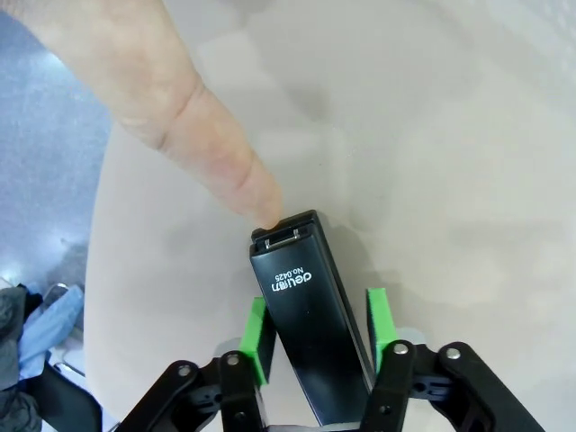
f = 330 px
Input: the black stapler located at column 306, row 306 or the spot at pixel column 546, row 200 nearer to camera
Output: the black stapler located at column 306, row 306
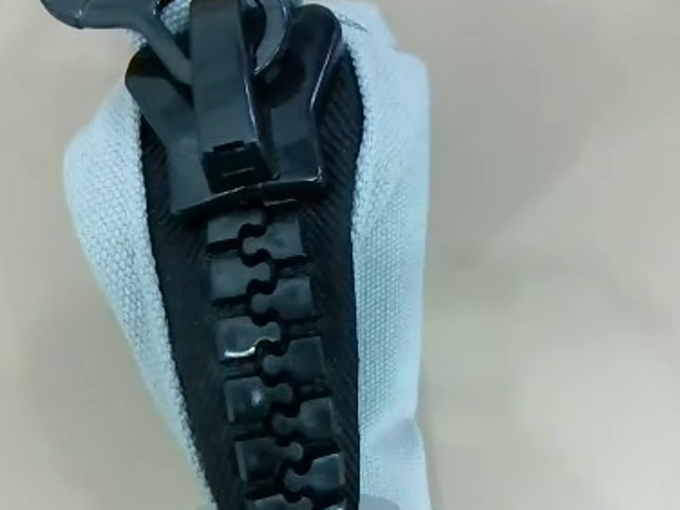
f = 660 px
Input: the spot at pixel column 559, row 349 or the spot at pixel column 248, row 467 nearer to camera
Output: the spot at pixel column 248, row 467
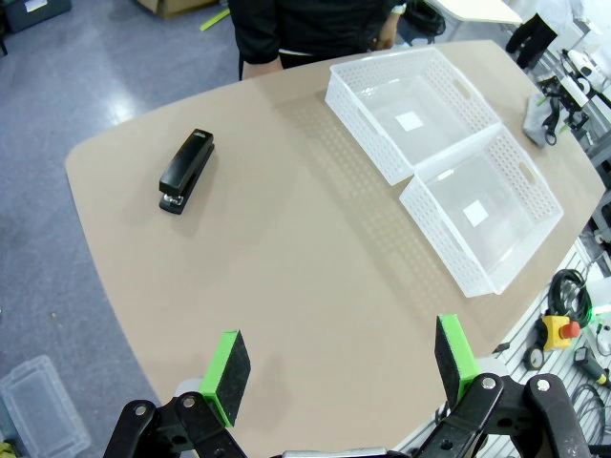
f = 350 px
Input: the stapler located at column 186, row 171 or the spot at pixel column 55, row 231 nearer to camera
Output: the stapler located at column 186, row 171
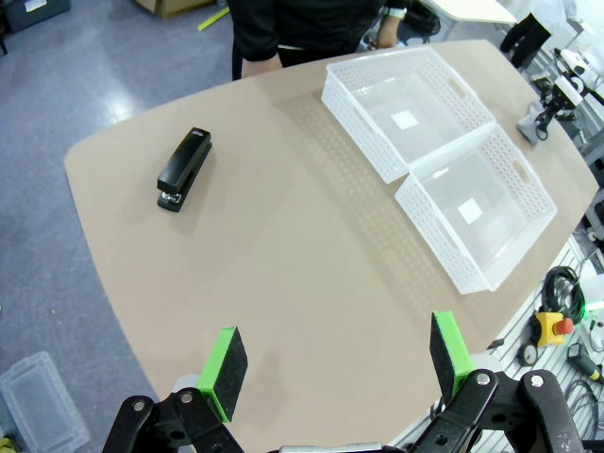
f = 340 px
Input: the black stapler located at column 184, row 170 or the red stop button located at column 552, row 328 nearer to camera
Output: the black stapler
